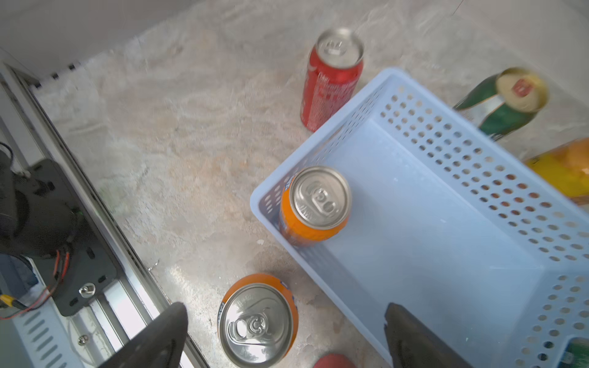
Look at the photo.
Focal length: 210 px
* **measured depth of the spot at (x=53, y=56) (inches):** 14.8
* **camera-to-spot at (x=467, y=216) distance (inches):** 11.6
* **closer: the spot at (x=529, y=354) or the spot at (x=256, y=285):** spot at (x=256, y=285)
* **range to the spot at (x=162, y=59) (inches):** 14.5
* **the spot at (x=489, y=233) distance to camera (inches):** 11.4
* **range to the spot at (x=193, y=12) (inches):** 15.9
